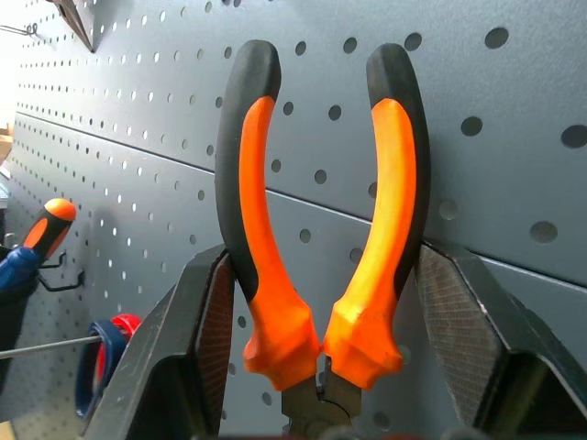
Camera-to-point at x=315, y=242 range in cm?
Answer: In this image, the depth of the point at x=315, y=242 is roughly 14.5 cm.
Report the depth value at the point at x=520, y=142. (in cm)
Answer: From the lens, the point at x=520, y=142 is about 10.1 cm away.
Where along the depth axis is the point at x=368, y=320, counting from the camera in cm?
Answer: In this image, the depth of the point at x=368, y=320 is roughly 8.4 cm.
Which of these two is further from the camera: the point at x=544, y=46, the point at x=153, y=213?
Answer: As for the point at x=544, y=46 and the point at x=153, y=213, the farther away is the point at x=153, y=213.
From where this photo was taken, how far away is the point at x=548, y=63 in cm?
Answer: The z-distance from the camera to the point at x=548, y=63 is 9.6 cm.
